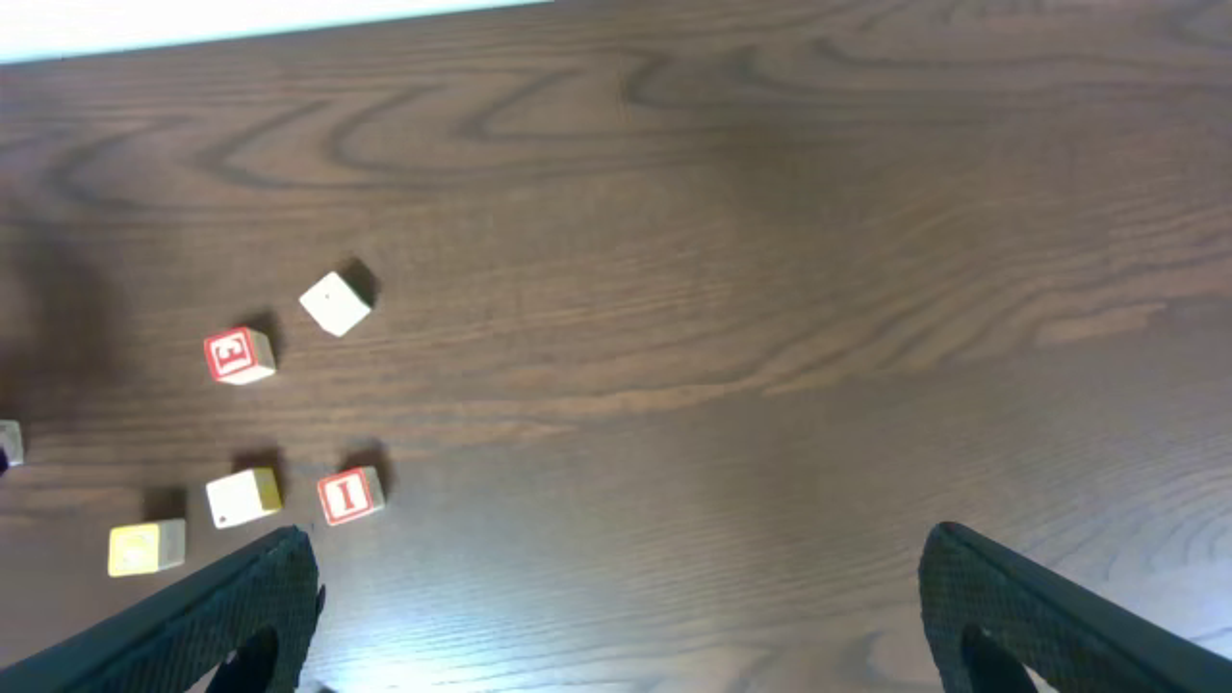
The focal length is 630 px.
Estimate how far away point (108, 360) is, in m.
0.447
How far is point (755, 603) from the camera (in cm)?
44.4
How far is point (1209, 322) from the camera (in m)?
0.500
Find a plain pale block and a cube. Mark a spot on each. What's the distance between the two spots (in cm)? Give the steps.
Plain pale block: at (332, 301), depth ≈ 43.3 cm
Cube: at (237, 349), depth ≈ 42.3 cm
Difference in the image plane ≈ 6.9 cm
Depth difference = 43.3 − 42.3 = 1.0 cm
Total distance = √(difference in the image plane² + depth difference²) = √(6.9² + 1.0²) = 7.0 cm
